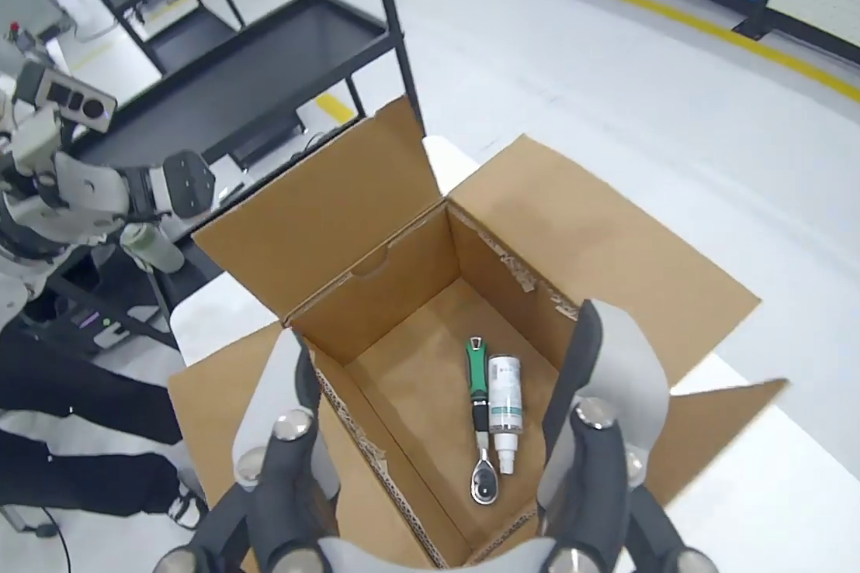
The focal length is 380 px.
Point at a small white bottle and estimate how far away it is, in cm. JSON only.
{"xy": [505, 367], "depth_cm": 45.1}
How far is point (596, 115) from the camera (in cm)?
159.7
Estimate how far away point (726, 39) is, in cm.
173.0
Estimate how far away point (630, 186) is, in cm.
139.9
